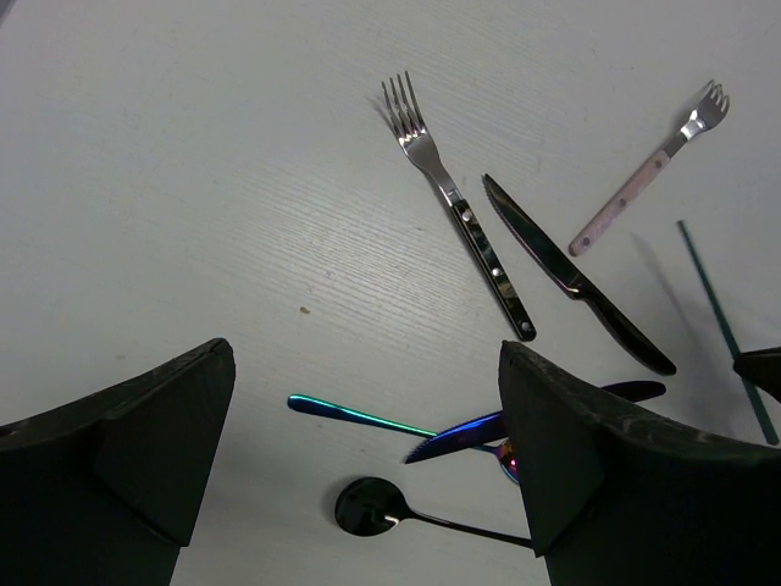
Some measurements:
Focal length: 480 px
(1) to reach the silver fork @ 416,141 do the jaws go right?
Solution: yes
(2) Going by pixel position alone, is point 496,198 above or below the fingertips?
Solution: above
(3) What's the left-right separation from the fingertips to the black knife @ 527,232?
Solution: right: 4.5 inches
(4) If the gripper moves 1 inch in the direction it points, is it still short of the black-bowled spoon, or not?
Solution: no
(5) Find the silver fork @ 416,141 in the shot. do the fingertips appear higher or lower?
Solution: lower
